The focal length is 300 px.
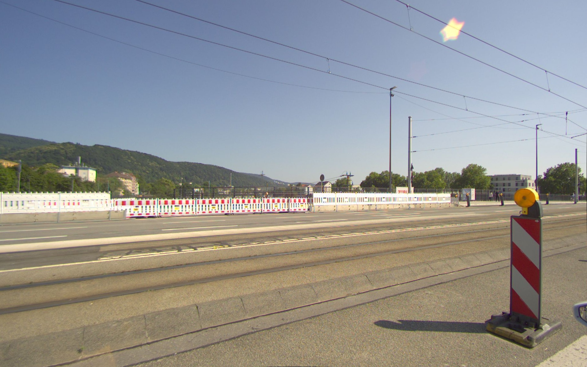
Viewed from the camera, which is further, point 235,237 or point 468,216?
point 468,216

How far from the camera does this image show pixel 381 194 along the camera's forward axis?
1048 inches

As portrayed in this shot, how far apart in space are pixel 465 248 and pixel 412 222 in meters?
5.45

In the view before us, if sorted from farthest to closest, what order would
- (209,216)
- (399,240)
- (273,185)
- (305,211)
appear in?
(273,185)
(305,211)
(209,216)
(399,240)

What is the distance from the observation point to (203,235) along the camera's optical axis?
8.57 m

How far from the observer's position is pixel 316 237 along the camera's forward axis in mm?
8009

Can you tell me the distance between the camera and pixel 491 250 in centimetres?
652

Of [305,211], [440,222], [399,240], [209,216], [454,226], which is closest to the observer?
[399,240]

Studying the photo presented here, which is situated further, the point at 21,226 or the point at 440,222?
the point at 21,226

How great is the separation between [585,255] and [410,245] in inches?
156

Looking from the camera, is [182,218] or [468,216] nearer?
[468,216]

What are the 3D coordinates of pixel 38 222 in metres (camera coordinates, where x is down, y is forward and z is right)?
(1.67, 14.18, -12.14)

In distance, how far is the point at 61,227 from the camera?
484 inches

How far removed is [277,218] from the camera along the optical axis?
15556mm

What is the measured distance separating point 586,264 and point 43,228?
1658 centimetres

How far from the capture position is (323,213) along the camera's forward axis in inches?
759

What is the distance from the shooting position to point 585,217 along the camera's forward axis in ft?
46.2

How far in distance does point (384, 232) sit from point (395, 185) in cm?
3218

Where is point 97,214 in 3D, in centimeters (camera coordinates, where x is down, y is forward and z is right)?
(147, 1580, -1040)

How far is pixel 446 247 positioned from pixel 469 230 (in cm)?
352

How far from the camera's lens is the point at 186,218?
51.6 ft

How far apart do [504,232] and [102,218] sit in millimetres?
17785

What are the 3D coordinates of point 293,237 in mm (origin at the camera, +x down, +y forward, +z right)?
(1307, 7951, -46)
